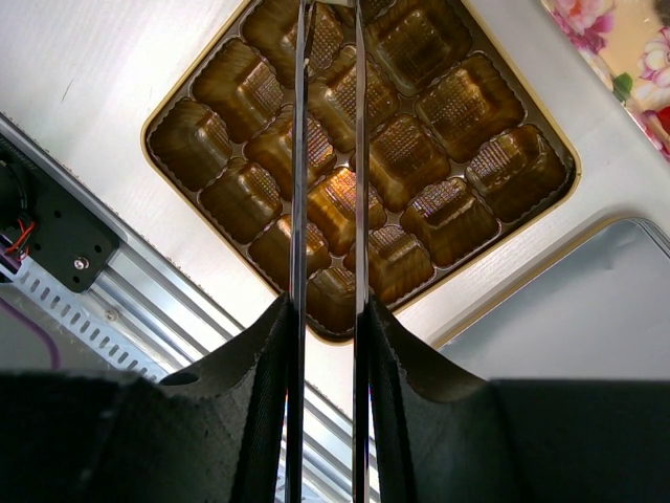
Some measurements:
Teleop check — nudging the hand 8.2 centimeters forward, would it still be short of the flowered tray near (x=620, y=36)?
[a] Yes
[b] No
[a] Yes
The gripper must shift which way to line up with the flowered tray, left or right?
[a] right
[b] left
[a] right
